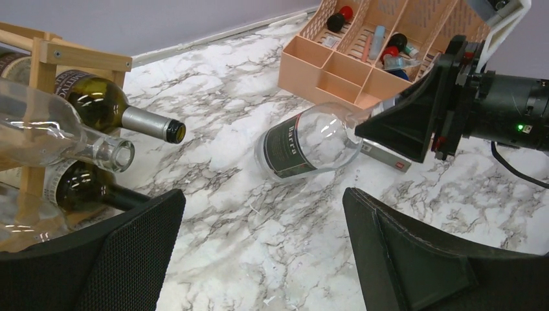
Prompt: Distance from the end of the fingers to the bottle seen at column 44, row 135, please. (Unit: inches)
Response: About 8.2 in

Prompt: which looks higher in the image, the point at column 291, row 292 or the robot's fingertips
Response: The robot's fingertips

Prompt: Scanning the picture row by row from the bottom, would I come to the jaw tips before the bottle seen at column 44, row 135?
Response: Yes

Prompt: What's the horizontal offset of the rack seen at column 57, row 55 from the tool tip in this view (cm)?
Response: Left 21.2 cm

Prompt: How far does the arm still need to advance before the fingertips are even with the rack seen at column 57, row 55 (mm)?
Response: About 179 mm

